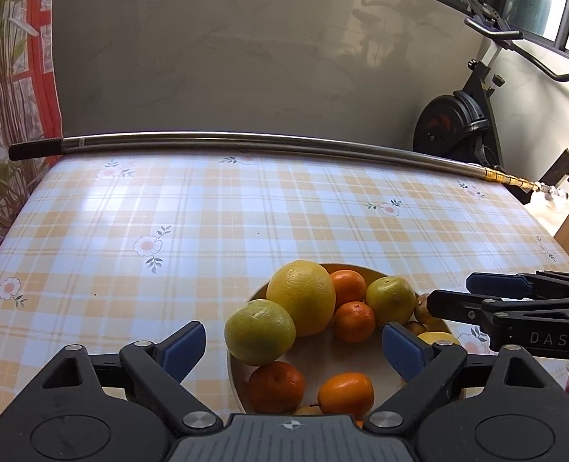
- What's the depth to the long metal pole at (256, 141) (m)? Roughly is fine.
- approx. 0.50 meters
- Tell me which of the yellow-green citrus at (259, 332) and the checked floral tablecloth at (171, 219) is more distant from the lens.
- the checked floral tablecloth
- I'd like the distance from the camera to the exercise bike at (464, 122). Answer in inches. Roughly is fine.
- approx. 45 inches
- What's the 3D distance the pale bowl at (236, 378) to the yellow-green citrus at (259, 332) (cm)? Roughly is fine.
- approx. 4 centimeters
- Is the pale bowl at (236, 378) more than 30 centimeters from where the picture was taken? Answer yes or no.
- no
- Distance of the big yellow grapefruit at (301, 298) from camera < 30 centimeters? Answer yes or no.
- yes
